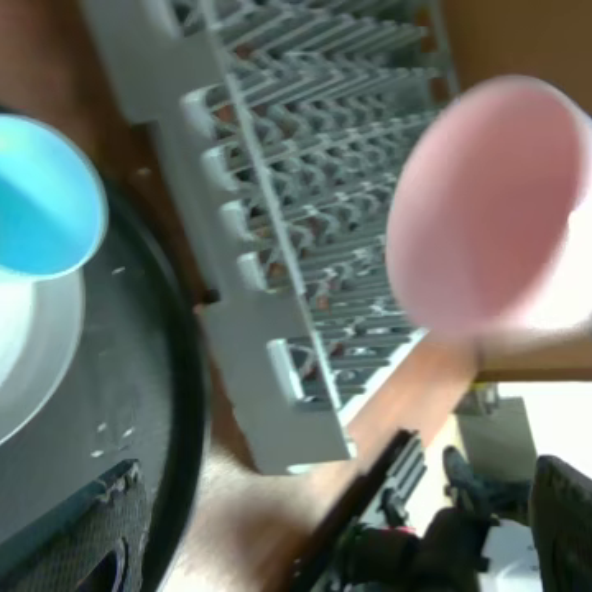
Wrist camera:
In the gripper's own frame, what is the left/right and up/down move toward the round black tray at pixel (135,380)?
Left: 14.8 cm / down: 14.9 cm.

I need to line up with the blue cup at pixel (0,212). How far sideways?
Left: 19.5 cm.

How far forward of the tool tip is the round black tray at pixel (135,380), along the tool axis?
About 24.4 cm.

